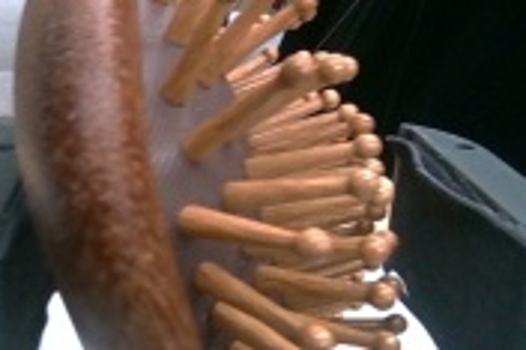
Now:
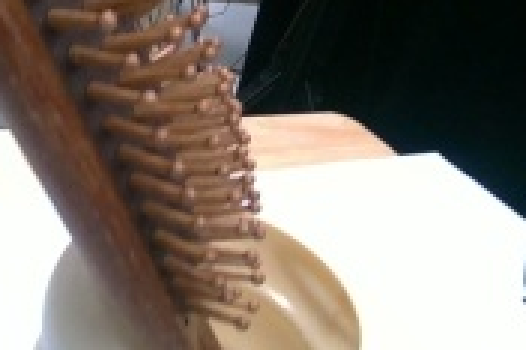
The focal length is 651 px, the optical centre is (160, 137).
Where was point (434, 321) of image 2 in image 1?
out of view
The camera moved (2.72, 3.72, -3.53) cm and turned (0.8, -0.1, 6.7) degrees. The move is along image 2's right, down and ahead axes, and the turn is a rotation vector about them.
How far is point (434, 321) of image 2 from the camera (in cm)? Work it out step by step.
In image 1: out of view, so can't triangulate
Depth by eye ≈ 35.8 cm
